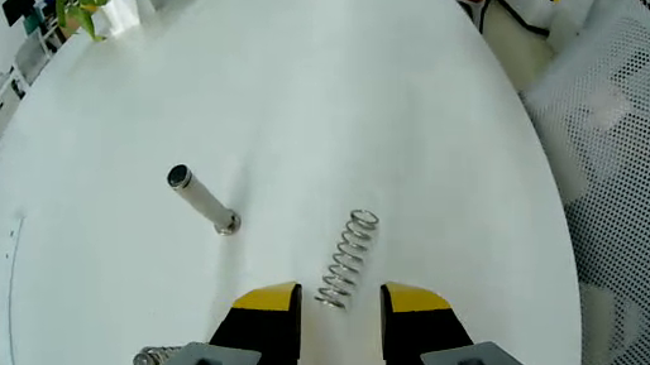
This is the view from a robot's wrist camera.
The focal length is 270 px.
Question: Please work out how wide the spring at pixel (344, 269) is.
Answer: 1.6 cm.

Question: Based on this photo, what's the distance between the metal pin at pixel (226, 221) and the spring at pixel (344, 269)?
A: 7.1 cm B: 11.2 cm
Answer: A

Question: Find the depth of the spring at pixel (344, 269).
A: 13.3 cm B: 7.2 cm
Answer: A

